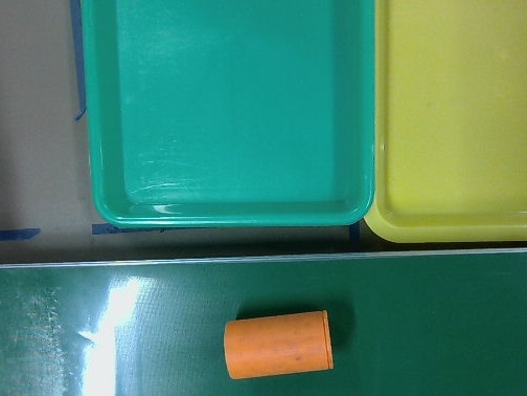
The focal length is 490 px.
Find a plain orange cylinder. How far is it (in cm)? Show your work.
Position in the image: (290, 343)
Edges: (225, 351), (329, 339)
Size in the image = √((329 - 225)² + (351 - 339)²) = 105 px
Real size ≈ 8.1 cm
Distance = focal length · real size / size in the image = 490 · 8.1 / 105 = 37.8 cm
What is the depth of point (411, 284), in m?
0.40
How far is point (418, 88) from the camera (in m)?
0.44
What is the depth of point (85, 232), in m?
0.47
